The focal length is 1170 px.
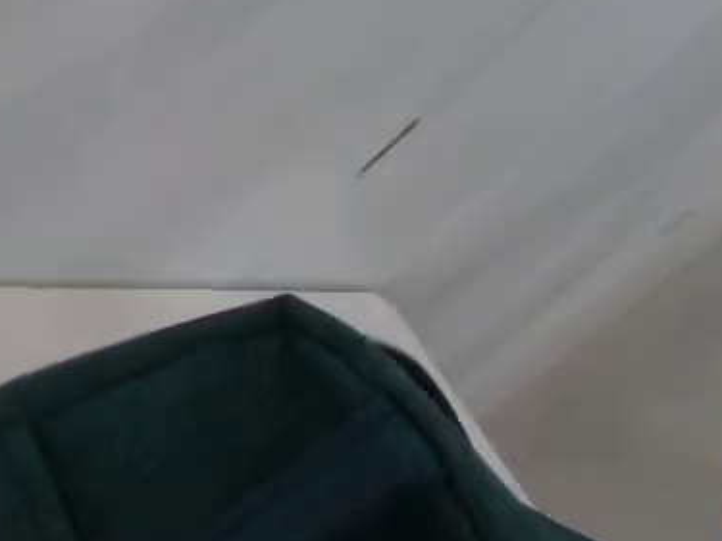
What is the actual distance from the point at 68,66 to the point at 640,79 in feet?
1.603

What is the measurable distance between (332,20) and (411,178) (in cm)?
22.8

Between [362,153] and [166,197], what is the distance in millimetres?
131

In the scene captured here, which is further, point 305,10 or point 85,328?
point 85,328

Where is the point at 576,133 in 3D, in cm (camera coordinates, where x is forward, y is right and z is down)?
(81.6, 14.9, -9.5)

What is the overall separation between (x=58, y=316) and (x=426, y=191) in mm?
278

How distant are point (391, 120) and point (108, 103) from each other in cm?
20.4

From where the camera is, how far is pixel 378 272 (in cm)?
83.3

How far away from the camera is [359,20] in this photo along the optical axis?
0.494 metres

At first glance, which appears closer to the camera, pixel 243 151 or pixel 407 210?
pixel 243 151

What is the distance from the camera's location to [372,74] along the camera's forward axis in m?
0.546

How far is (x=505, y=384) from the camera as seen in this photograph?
1.660 m

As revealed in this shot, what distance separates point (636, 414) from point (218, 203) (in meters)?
1.239

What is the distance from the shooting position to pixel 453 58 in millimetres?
583

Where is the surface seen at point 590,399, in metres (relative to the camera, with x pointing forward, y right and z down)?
(1.718, 0.329, 0.185)

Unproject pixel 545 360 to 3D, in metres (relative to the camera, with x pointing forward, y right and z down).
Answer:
(1.692, 0.263, 0.129)

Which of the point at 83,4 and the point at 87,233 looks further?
the point at 87,233

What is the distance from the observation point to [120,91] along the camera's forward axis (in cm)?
43.5

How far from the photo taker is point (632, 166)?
3.254 feet

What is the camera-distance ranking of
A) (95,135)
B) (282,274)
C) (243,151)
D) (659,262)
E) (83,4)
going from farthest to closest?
(659,262), (282,274), (243,151), (95,135), (83,4)

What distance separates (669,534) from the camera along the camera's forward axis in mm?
1710

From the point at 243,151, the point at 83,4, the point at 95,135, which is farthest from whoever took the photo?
the point at 243,151

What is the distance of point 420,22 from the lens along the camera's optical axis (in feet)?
1.736
